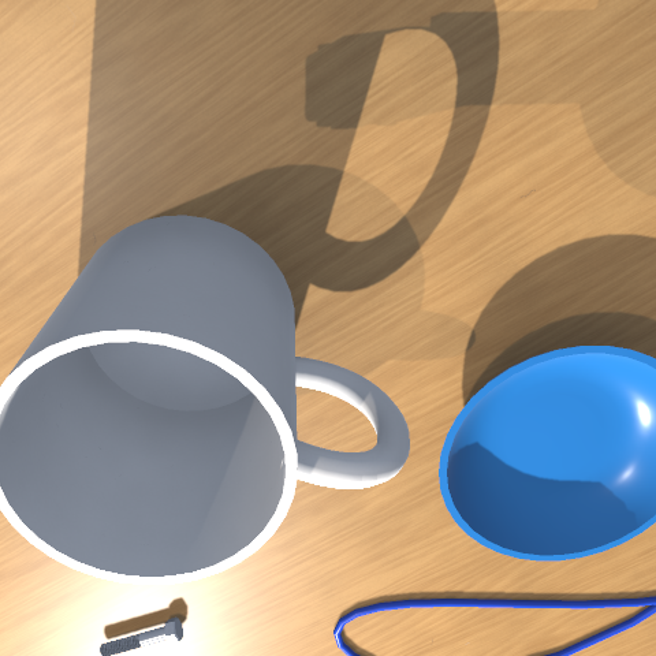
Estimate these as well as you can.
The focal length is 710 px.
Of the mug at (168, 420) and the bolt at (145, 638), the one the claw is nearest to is the mug.
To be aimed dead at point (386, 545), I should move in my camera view down.
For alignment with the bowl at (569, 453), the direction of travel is right.
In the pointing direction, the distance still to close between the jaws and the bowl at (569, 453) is 14 cm.
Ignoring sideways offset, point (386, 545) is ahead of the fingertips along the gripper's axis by 14 cm.
